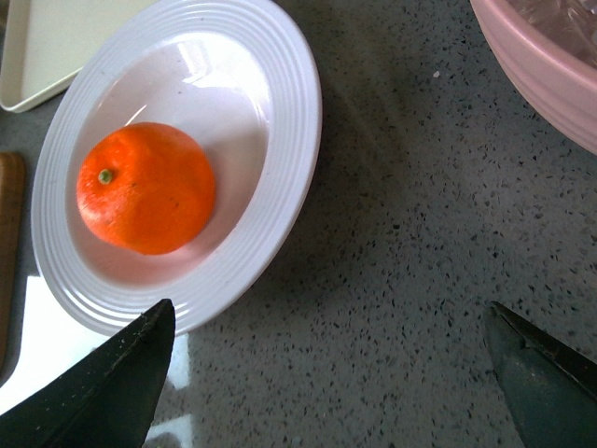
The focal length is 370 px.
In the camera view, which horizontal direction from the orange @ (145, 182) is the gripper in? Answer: right
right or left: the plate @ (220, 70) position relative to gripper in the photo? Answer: left
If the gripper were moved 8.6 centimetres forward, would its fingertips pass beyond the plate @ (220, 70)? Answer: no
